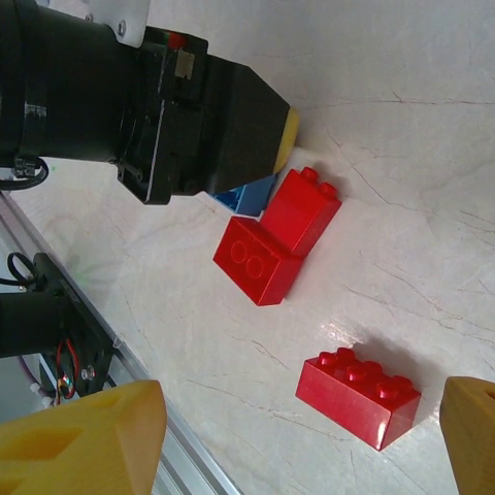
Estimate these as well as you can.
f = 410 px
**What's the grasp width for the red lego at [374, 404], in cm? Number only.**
3

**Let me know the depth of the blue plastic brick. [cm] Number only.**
24

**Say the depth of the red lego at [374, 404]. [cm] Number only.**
17

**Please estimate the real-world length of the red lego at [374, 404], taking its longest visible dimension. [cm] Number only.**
5

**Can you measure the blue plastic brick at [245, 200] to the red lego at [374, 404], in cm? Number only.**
13

